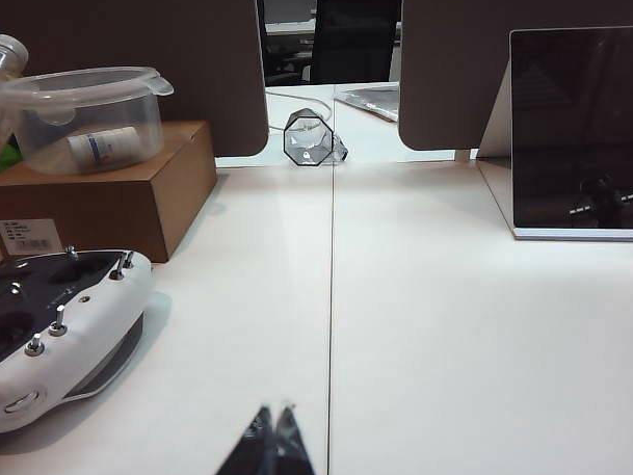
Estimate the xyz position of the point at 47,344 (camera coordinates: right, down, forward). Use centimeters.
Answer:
(-16.0, 6.4, 28.5)

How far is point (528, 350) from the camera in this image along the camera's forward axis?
0.347 metres

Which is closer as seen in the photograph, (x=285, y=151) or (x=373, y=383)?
(x=373, y=383)

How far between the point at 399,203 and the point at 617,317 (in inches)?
11.07

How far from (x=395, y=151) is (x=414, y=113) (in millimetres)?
107

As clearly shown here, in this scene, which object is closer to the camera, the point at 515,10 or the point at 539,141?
the point at 539,141

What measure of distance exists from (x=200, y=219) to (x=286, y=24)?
2.715 metres

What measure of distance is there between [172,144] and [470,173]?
16.12 inches

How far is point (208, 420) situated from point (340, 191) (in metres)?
0.393

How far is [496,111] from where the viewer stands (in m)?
0.641

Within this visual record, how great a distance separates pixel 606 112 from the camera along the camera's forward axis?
52.2 centimetres

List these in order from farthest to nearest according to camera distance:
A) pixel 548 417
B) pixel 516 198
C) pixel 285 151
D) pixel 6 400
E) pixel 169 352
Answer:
1. pixel 285 151
2. pixel 516 198
3. pixel 169 352
4. pixel 548 417
5. pixel 6 400

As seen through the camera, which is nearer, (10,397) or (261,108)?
(10,397)

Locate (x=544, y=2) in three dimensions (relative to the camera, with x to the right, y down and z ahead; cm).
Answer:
(29.0, -30.0, 60.0)

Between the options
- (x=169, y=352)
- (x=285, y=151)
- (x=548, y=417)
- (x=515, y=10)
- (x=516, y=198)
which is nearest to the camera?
(x=548, y=417)

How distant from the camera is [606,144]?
0.517 meters

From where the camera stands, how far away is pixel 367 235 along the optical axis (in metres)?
0.523

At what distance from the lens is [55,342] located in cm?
28.8

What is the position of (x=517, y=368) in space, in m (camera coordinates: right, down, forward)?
(0.141, 0.092, 0.333)

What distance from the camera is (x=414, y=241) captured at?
505 mm

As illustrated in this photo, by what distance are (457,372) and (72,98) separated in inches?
15.93

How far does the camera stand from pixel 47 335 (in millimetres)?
290

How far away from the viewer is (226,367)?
1.142 feet
